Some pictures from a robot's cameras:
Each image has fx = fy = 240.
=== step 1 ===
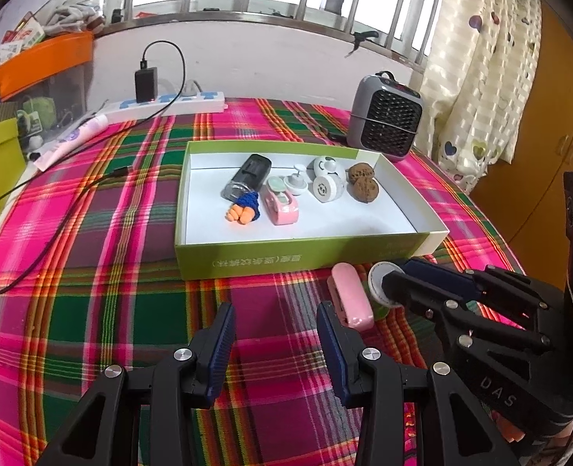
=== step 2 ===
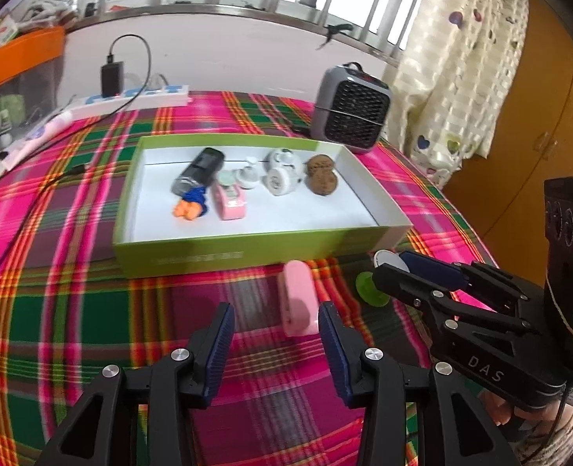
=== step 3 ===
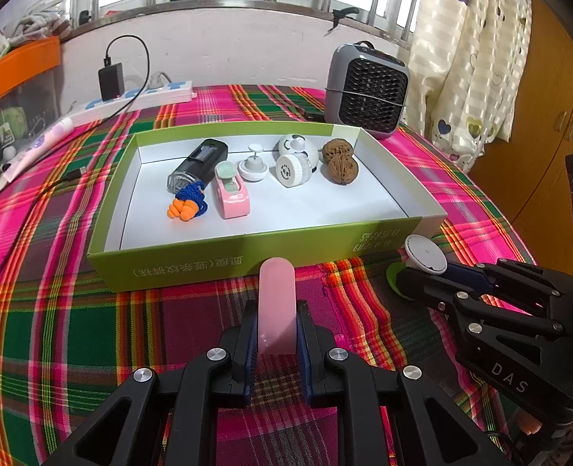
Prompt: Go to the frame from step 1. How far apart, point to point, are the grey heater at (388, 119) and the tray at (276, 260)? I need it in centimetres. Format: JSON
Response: {"result_cm": 29.1}

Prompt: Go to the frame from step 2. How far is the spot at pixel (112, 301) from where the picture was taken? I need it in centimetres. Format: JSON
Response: {"result_cm": 12.2}

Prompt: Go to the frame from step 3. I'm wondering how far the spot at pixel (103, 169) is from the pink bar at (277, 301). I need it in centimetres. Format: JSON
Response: {"result_cm": 22.6}

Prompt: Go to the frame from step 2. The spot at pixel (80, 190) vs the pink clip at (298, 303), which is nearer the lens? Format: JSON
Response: {"result": "pink clip at (298, 303)"}

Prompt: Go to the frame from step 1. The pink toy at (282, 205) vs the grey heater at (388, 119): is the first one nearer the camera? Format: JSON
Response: {"result": true}

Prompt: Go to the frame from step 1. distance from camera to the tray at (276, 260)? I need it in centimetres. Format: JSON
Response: {"result_cm": 15.7}

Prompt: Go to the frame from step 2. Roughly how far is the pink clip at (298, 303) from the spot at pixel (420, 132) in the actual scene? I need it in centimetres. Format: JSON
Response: {"result_cm": 78.8}

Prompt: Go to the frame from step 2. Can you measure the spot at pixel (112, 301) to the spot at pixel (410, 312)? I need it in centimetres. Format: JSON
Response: {"result_cm": 23.0}

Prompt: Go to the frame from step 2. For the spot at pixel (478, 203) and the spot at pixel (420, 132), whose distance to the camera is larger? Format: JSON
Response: {"result": "spot at pixel (478, 203)"}

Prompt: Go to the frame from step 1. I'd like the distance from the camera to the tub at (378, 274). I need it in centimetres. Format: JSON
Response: {"result_cm": 14.8}

